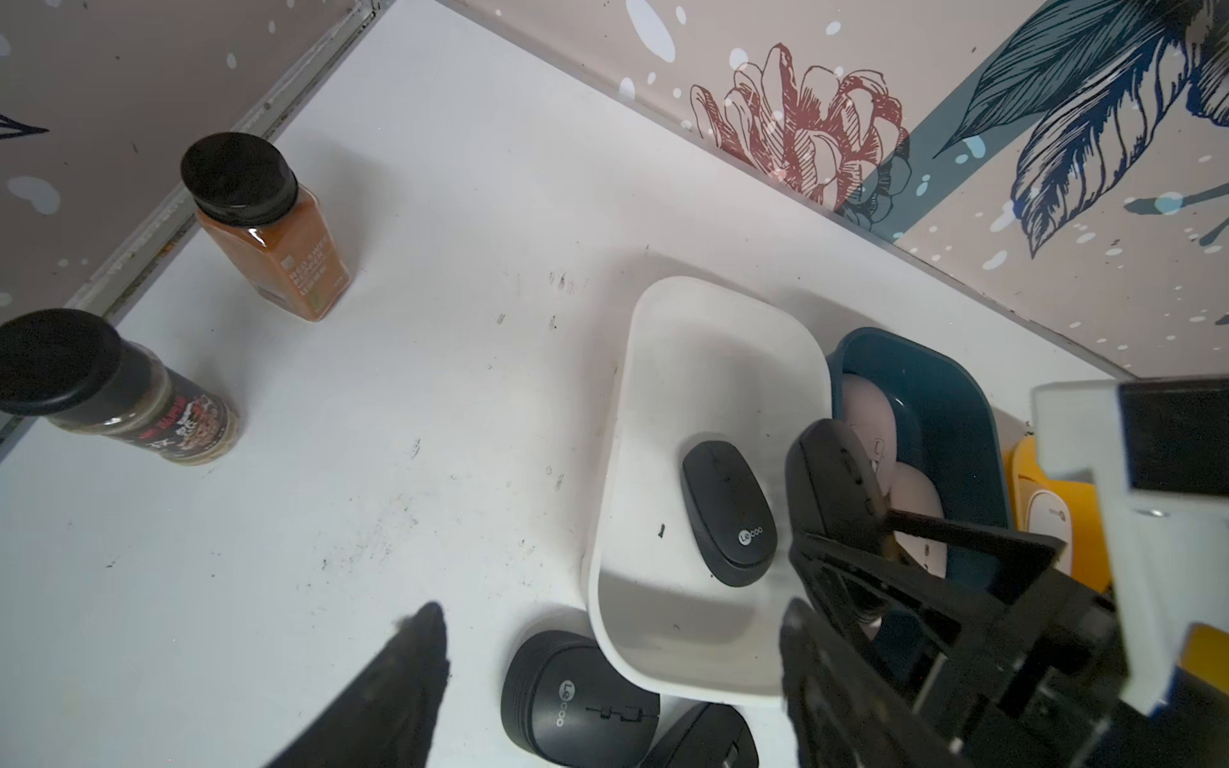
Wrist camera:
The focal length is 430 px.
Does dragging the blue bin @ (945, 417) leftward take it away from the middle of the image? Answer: no
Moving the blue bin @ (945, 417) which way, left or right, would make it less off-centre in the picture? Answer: left
